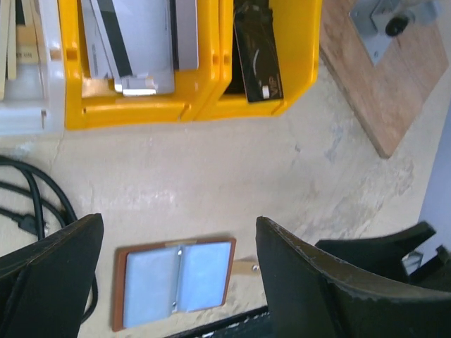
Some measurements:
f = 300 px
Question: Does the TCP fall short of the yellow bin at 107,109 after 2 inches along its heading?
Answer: yes

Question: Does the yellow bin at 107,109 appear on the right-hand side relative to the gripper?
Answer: no

